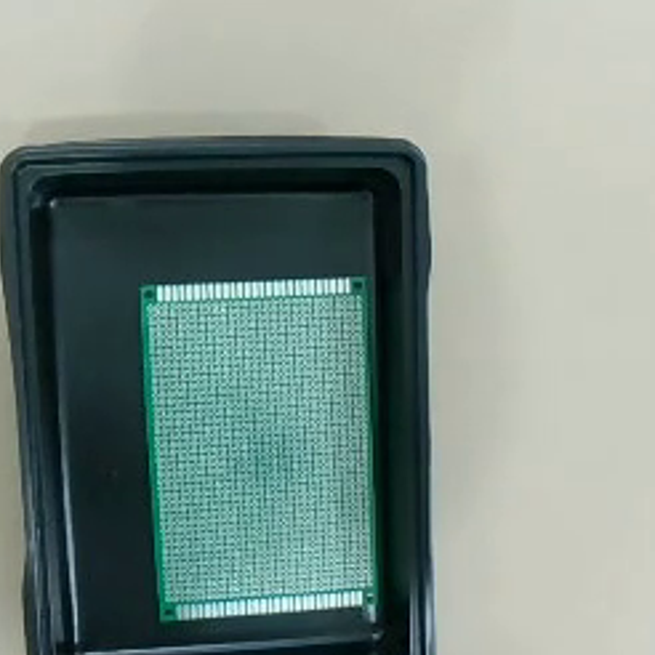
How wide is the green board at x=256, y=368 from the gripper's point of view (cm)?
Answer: approximately 7.9 cm
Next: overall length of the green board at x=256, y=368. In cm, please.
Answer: approximately 11.8 cm
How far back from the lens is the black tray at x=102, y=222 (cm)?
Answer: approximately 32.4 cm
